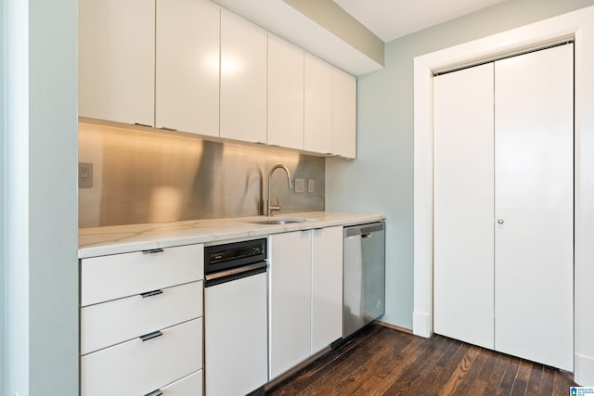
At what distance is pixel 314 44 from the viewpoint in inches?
90.3

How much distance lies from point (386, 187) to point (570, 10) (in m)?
1.62

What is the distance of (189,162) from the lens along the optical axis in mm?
2051

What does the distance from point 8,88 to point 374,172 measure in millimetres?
2420

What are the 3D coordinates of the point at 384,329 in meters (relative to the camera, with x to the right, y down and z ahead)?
(0.75, 1.12, 2.67)

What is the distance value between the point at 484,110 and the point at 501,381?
1800 millimetres

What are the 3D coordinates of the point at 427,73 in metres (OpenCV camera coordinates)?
(1.04, -0.99, 2.50)

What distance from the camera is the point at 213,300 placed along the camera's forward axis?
4.77 feet

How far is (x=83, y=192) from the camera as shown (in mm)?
1602

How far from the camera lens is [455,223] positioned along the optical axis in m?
2.46

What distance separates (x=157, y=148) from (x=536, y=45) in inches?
101

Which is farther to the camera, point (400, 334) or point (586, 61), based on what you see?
point (400, 334)

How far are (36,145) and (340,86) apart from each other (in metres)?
2.26

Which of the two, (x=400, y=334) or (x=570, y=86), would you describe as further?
(x=400, y=334)

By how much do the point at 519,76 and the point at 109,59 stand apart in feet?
8.14

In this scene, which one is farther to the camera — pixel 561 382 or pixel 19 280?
pixel 561 382

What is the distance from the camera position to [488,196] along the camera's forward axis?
2297 millimetres

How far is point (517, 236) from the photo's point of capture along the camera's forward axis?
219cm

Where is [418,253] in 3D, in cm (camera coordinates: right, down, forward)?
(97, 45, 252)

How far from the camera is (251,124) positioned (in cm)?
198

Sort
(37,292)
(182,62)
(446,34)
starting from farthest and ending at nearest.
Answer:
(446,34)
(182,62)
(37,292)

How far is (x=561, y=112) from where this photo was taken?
2.01 m

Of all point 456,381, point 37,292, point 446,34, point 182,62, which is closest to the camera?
point 37,292
